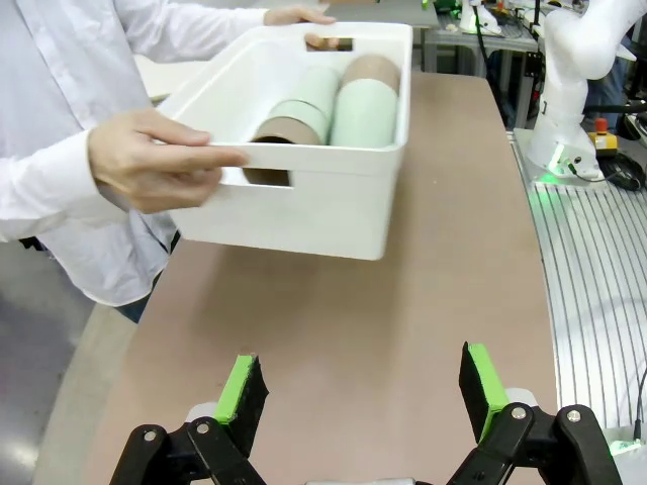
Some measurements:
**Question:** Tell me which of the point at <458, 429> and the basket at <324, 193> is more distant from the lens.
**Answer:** The point at <458, 429> sits farther back.

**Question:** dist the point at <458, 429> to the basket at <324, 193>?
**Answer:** Best guess: 30.3 centimetres.

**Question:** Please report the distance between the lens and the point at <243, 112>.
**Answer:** 48.1 centimetres from the camera.

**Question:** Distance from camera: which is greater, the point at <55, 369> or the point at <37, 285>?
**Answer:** The point at <37, 285> is the more distant one.

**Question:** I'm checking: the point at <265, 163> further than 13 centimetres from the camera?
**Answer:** Yes

